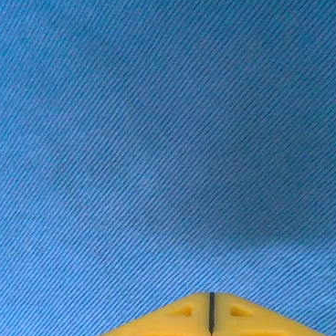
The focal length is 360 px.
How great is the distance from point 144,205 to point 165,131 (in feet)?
0.08

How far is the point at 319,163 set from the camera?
10.0cm

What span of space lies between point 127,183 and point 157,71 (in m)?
0.04

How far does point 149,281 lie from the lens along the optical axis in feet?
0.40

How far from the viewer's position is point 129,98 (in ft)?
0.36

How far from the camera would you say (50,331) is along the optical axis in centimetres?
13.9

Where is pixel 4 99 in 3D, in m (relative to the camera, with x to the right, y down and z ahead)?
(-0.052, -0.022, 0.122)

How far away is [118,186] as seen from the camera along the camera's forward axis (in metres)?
0.12

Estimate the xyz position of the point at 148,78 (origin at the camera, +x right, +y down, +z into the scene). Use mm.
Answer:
(-6, -26, 108)

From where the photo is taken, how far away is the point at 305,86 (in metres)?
0.10

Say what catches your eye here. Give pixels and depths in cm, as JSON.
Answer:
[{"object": "cloth", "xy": [211, 108], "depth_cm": 10.5}]

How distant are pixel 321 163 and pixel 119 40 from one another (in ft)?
0.23

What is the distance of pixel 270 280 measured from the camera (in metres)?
0.11

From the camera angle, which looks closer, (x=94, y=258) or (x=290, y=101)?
(x=290, y=101)

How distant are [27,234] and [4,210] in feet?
0.04

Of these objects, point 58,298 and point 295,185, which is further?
point 58,298

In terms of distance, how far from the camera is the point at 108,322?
0.13m
